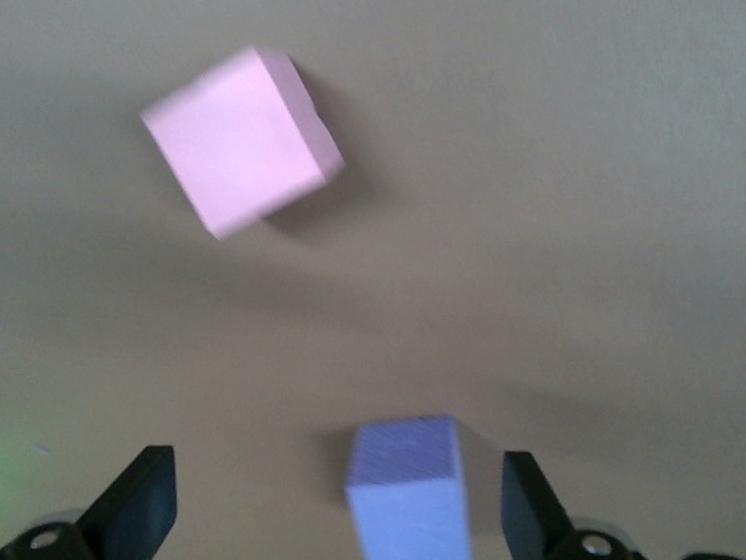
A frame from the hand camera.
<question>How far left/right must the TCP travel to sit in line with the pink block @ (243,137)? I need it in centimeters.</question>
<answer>left by 4.7 centimeters</answer>
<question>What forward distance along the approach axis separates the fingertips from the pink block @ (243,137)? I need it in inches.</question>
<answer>3.5 inches</answer>
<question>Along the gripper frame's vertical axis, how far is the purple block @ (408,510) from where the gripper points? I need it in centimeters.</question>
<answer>down by 7.5 centimeters</answer>
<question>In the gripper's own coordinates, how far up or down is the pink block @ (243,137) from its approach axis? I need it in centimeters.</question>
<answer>up by 11.3 centimeters</answer>
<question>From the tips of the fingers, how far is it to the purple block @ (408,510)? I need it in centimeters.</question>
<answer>14.5 centimeters</answer>
